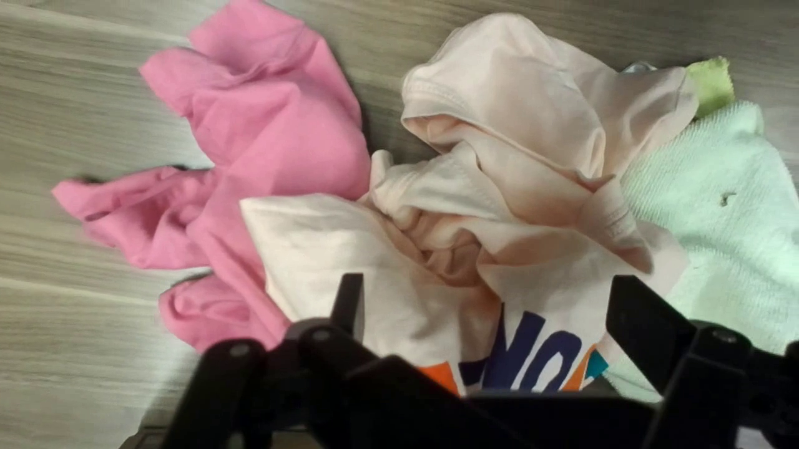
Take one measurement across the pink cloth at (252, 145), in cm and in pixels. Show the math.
Physical size ≈ 16.2 cm
Opposite edges: (163, 268), (326, 44)
Size in the image = √((326 - 163)² + (268 - 44)²) = 277 px
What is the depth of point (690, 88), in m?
0.287
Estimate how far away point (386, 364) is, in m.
0.095
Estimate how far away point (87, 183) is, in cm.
29.0
